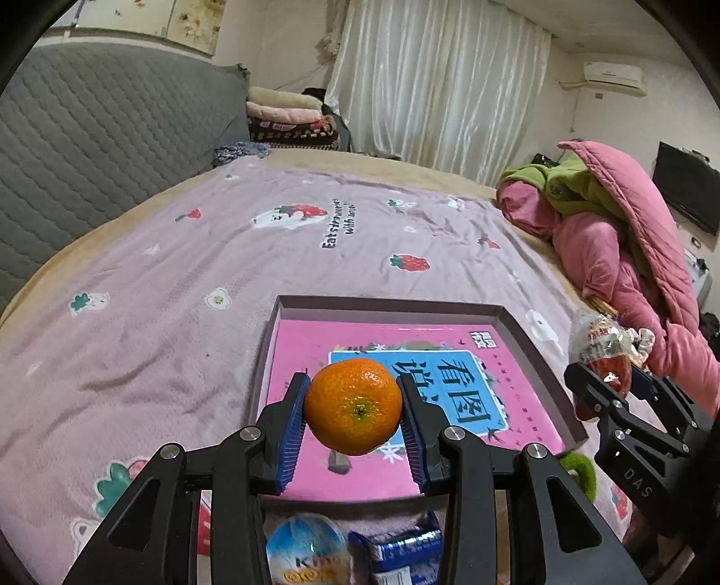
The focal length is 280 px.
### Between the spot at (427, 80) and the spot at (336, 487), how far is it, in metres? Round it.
2.96

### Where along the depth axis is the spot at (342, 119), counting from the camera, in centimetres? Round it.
211

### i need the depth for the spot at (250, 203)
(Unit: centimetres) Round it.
57

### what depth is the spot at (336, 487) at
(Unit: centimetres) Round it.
17

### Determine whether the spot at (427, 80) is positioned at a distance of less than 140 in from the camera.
Yes.

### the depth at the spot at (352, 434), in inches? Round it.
4

